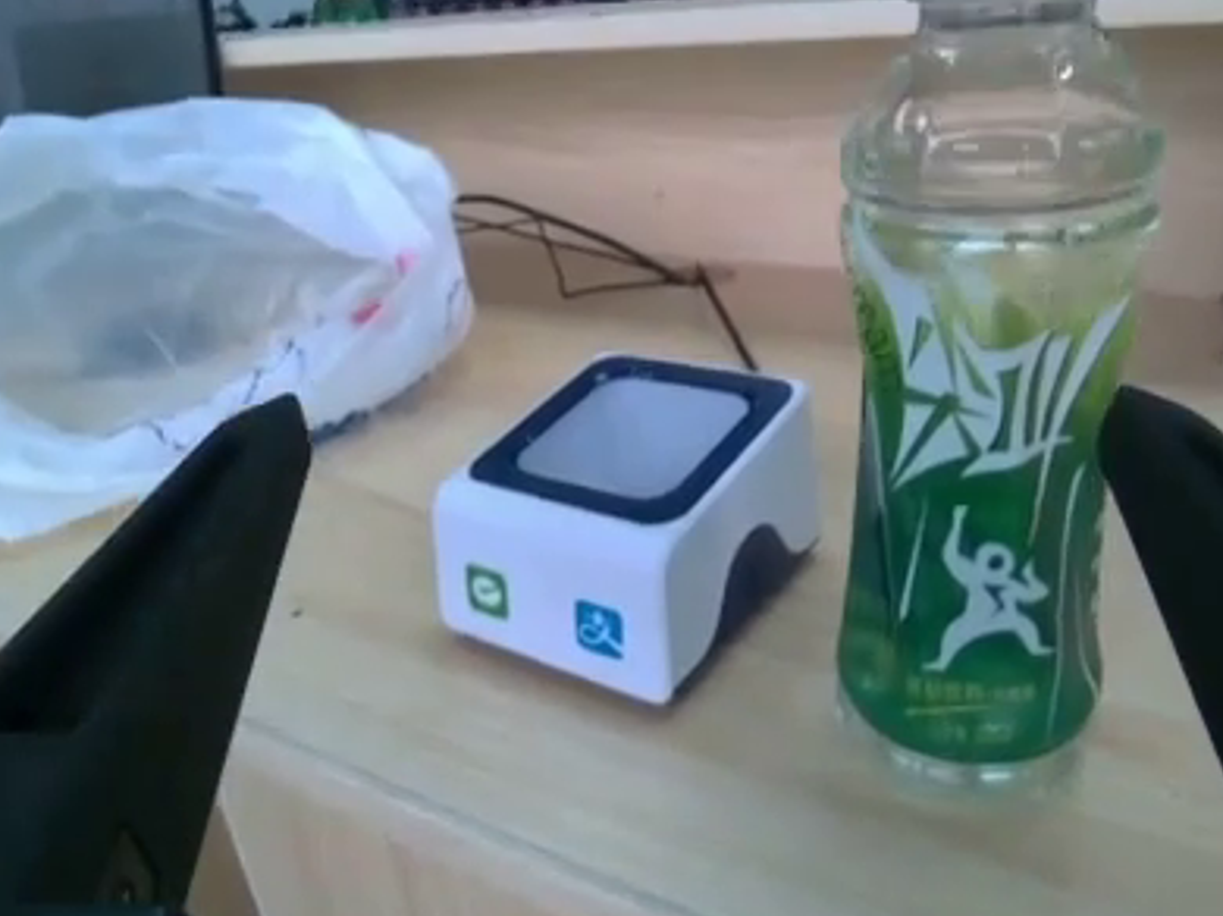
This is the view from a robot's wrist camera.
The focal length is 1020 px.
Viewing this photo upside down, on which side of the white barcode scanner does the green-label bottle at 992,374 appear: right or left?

Left.

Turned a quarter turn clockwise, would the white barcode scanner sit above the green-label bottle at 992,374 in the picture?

Yes.

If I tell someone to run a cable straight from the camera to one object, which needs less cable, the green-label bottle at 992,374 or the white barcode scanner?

The green-label bottle.

